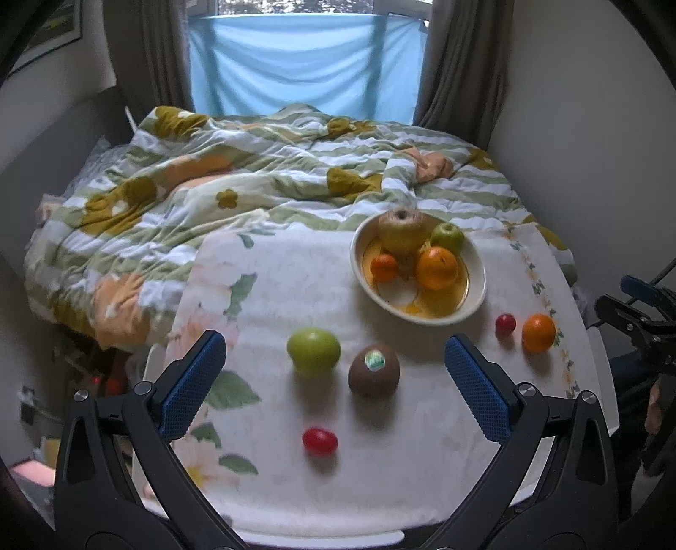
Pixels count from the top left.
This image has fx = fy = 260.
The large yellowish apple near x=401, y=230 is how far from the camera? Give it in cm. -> 33.0 centimetres
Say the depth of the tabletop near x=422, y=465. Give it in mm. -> 199 millimetres
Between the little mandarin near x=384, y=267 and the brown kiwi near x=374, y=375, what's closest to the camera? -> the brown kiwi
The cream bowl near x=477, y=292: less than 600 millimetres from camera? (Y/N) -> Y
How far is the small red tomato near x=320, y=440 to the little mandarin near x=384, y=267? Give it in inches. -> 8.4 inches
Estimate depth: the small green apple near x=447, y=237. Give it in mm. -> 345 millimetres
